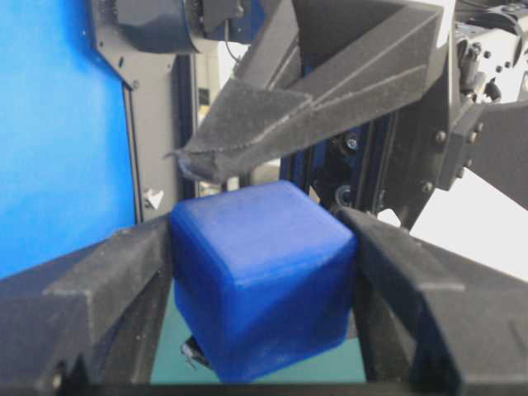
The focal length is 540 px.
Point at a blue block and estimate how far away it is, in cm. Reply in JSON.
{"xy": [265, 268], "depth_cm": 11.8}
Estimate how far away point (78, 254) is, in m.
0.11
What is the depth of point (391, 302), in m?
0.11
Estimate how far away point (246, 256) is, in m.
0.12
